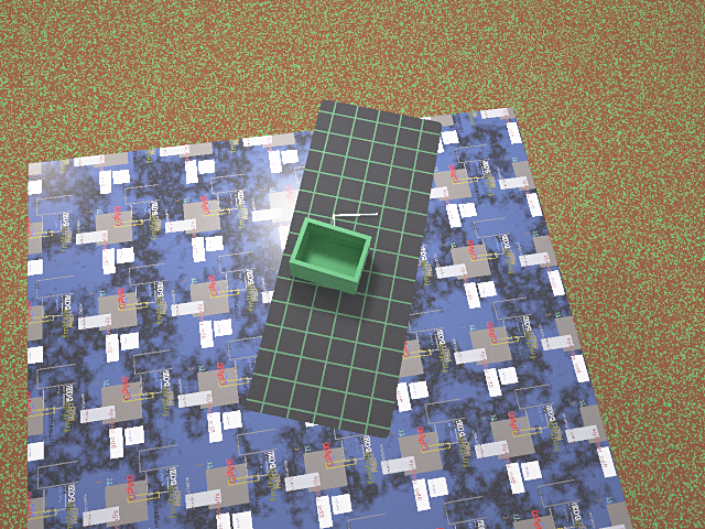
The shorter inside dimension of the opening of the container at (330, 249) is 3 inches.
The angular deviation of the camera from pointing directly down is 20 degrees.
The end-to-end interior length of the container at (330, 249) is 4 inches.
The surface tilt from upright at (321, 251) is 90 degrees.
